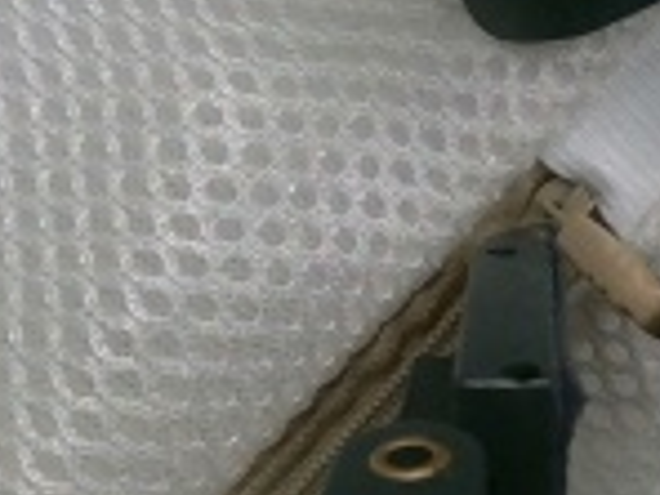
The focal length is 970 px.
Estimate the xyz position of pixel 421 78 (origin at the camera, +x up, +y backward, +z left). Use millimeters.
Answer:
(20, -113, -11)

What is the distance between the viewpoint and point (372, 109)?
113mm

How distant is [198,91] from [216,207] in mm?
13

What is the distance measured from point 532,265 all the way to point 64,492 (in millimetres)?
57

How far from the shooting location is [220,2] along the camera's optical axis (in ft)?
0.372

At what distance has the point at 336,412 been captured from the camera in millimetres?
105

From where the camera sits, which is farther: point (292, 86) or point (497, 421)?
point (292, 86)

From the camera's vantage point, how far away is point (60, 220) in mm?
114

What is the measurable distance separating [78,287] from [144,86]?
0.024 m

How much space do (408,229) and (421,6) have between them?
0.026 metres

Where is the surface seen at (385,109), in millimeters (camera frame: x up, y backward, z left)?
(16, -113, -7)

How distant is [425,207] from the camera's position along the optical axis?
0.373 feet

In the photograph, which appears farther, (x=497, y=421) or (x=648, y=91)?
(x=648, y=91)

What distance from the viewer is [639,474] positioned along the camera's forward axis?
108mm

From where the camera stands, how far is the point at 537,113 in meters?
0.113

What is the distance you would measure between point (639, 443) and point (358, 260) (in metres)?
0.039

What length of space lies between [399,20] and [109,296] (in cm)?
4.5

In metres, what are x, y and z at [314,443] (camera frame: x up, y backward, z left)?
(-0.021, -0.105, 0.001)

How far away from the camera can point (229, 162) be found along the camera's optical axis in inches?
4.45

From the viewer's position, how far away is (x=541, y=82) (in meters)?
0.112

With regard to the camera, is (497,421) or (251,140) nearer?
(497,421)
